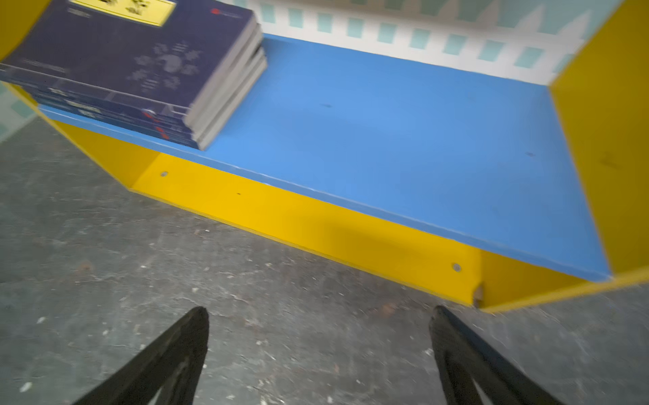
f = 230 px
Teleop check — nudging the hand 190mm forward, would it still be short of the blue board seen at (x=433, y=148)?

No.

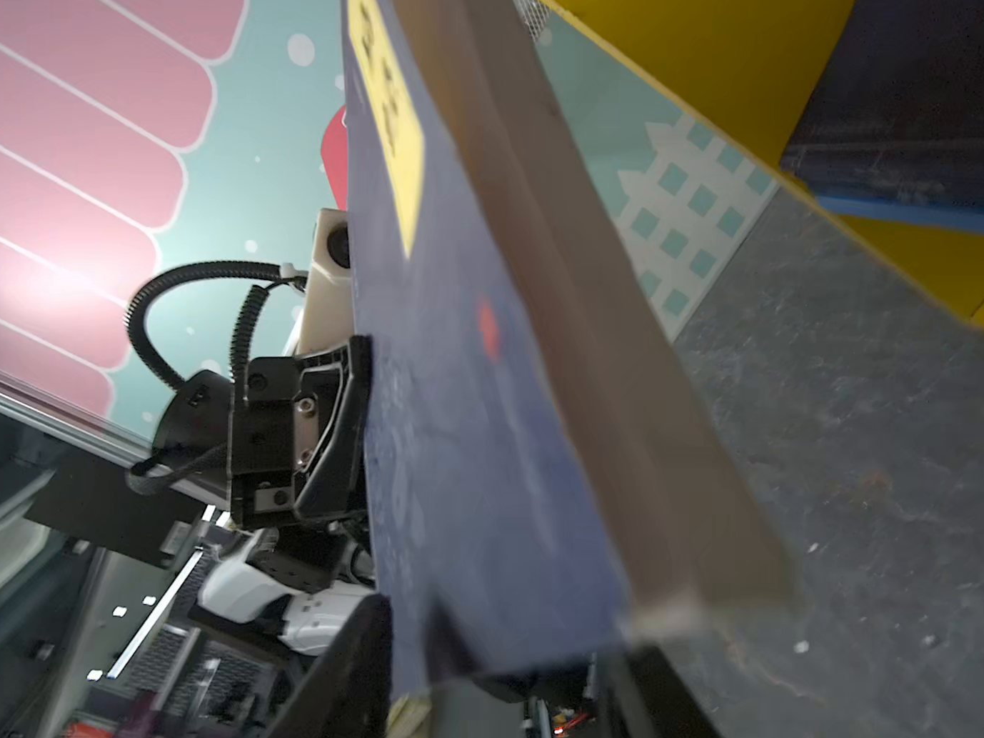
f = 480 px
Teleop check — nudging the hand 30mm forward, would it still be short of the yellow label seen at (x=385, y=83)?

Yes.

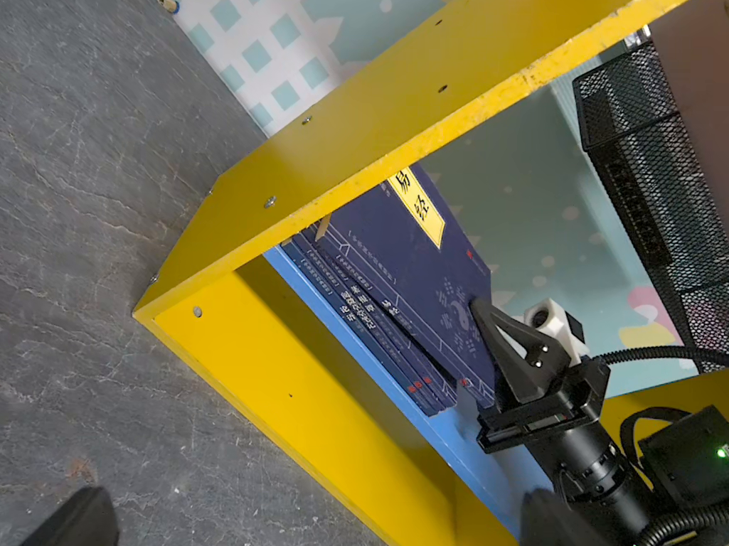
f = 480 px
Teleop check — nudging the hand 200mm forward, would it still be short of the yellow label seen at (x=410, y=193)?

Yes.

